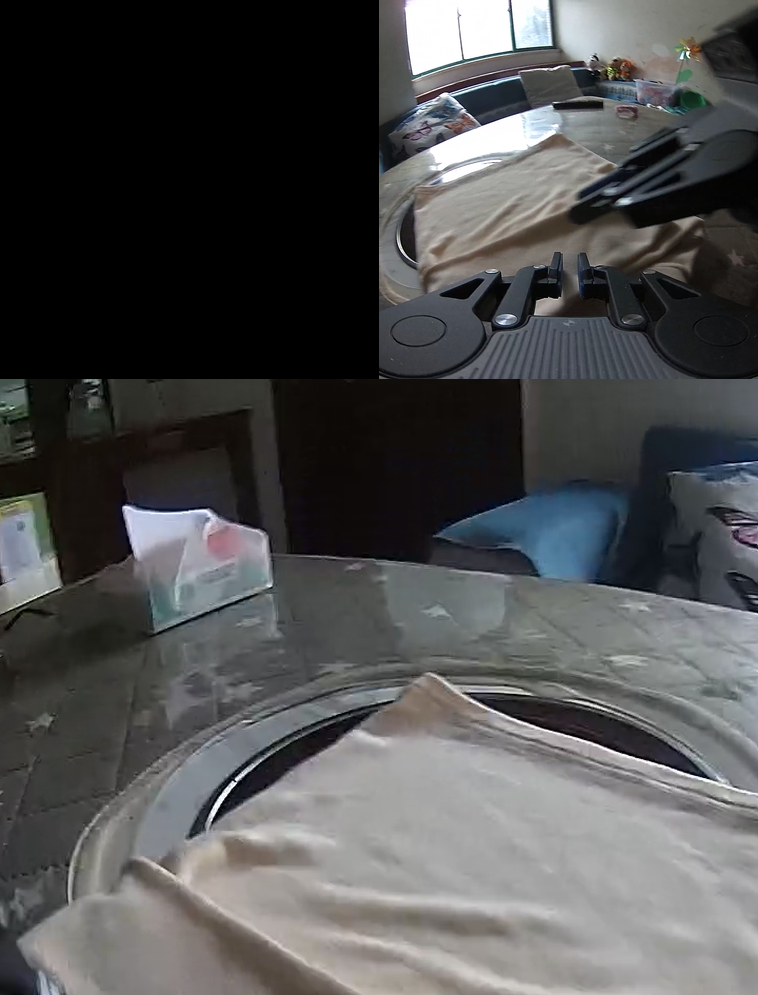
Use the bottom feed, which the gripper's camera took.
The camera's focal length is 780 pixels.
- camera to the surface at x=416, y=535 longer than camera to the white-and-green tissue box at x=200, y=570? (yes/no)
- yes
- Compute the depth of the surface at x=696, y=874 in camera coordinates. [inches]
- I'd say 11.0 in.
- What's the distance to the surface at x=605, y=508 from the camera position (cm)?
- Maybe 168.9 cm.
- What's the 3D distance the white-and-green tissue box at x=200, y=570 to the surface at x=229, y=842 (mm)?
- roughly 347 mm
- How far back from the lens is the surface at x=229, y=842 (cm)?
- I'd estimate 31.7 cm.
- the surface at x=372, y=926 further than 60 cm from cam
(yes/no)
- no
